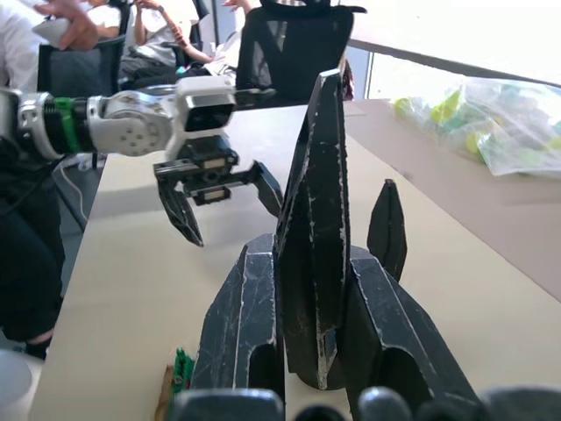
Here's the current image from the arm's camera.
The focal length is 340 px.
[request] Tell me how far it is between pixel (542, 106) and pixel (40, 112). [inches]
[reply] They're about 27.9 inches apart.
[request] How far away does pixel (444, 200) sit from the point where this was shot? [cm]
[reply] Somewhere near 42.8 centimetres.
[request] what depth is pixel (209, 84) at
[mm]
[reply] About 288 millimetres.
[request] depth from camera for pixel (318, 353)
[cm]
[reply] That's 7.8 centimetres.
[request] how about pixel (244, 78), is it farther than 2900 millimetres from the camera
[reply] No
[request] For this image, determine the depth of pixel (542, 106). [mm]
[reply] Estimated at 566 millimetres.
